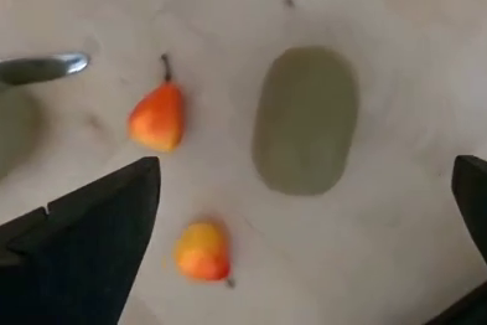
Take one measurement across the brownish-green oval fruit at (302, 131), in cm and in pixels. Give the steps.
True size ≈ 7.6 cm
Edges: (288, 194), (323, 47)
Size in pixels = √((323 − 288)² + (194 − 47)²) = 151 px
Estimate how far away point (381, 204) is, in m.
0.222
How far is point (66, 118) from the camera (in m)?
0.232
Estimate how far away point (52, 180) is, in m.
0.241
